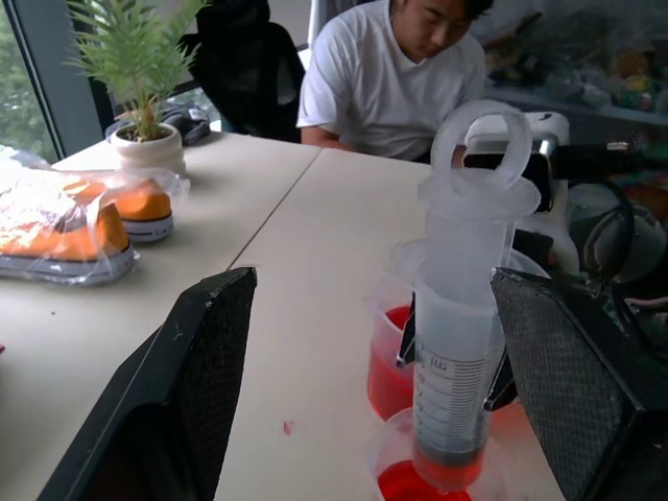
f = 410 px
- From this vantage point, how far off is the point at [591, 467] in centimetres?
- Looks like 6.2 cm.
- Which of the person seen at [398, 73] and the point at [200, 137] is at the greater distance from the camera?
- The person seen at [398, 73] sits farther back.
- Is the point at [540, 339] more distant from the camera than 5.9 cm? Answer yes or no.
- Yes.
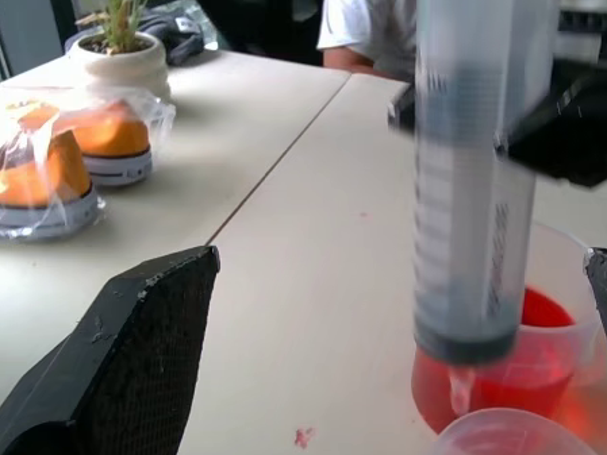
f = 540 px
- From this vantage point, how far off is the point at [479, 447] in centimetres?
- Looks like 21.4 cm.
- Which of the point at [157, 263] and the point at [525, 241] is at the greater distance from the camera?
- The point at [525, 241] sits farther back.
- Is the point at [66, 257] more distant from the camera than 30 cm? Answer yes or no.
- Yes.
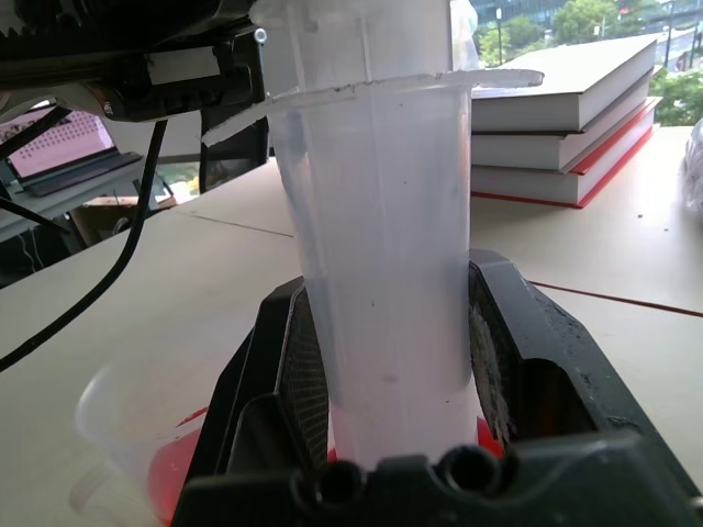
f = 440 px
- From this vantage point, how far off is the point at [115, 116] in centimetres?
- Looks like 10.8 cm.
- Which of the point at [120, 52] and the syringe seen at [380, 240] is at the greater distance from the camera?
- The point at [120, 52] sits farther back.
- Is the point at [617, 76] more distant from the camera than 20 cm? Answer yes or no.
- Yes.
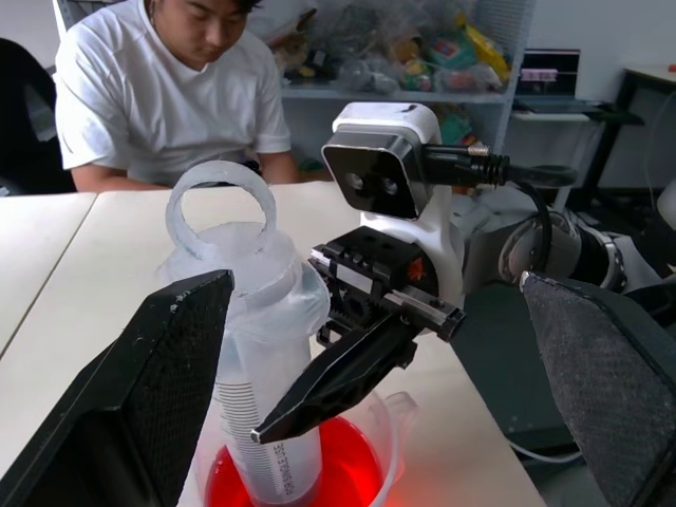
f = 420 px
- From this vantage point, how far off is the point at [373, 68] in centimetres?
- Looks like 145.3 cm.
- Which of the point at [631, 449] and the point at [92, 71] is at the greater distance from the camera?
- The point at [92, 71] sits farther back.
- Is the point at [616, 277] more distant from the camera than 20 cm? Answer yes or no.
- Yes.
